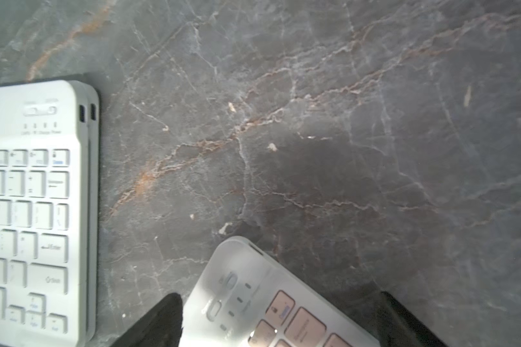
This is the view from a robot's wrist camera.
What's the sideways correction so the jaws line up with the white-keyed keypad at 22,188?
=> 16.4 centimetres to the left.
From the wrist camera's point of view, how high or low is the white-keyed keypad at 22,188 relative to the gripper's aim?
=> 2.6 centimetres up.
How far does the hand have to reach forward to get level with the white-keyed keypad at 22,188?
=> 5.8 centimetres.
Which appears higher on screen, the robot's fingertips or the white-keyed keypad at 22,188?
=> The white-keyed keypad at 22,188.
